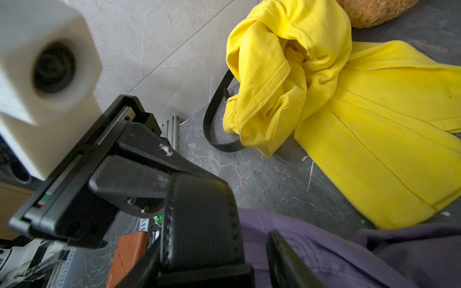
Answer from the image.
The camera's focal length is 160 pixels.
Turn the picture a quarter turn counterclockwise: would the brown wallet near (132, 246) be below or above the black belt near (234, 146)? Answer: Below
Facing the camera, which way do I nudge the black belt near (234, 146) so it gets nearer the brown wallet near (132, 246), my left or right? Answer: Right
